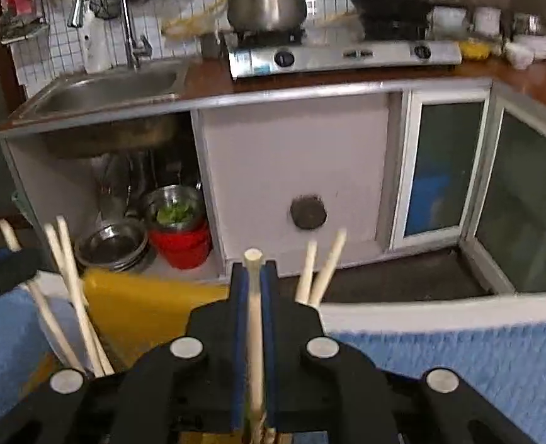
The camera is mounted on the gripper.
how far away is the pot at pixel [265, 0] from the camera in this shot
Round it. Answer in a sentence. The image puts the pot at pixel [265, 0] at a depth of 0.96 metres.
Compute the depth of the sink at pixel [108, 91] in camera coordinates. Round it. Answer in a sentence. From where the picture was taken, the sink at pixel [108, 91] is about 1.06 metres away.
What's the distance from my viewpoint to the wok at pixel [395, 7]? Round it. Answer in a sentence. The depth at the wok at pixel [395, 7] is 1.02 metres.
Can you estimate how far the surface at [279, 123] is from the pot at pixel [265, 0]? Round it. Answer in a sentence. In the real scene, the pot at pixel [265, 0] and the surface at [279, 123] are separated by 0.36 metres, point to point.
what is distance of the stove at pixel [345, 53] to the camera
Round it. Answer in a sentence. The depth at the stove at pixel [345, 53] is 0.98 metres.
